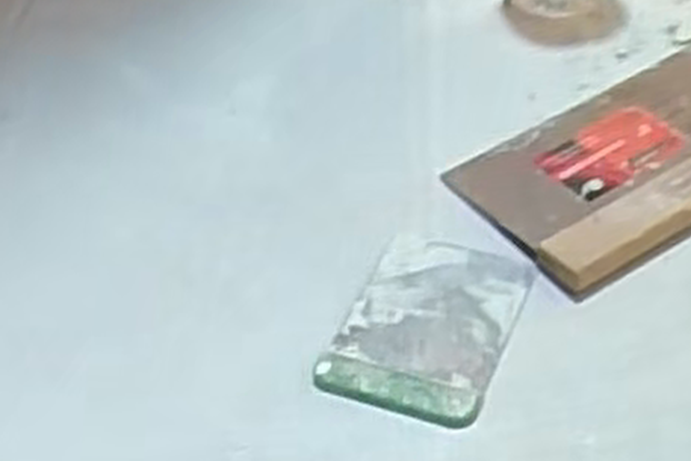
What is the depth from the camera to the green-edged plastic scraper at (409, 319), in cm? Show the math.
Edge pixels: (456, 243), (388, 410)
True size across the line of sight ≈ 8.9 cm
Size in pixels = √((456 − 388)² + (410 − 243)²) = 180 px
Focal length ≈ 1190 px
Depth = focal length × true size ÷ size in pixels = 1190 × 8.9 ÷ 180 = 58.8 cm
